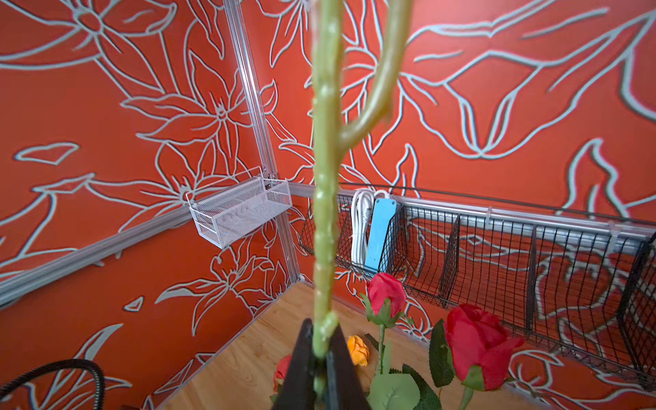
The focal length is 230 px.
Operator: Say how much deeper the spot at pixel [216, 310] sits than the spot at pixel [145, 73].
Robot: 8.1 in
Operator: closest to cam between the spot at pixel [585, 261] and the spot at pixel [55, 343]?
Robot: The spot at pixel [585, 261]
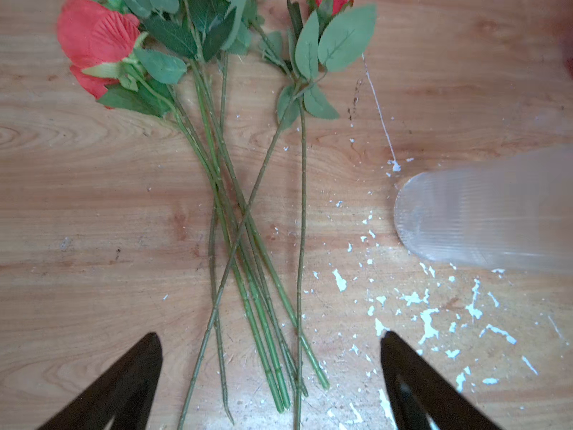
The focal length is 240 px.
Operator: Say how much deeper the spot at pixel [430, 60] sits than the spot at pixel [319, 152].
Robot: 2.3 in
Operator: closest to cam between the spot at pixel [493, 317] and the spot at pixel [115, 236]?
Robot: The spot at pixel [115, 236]
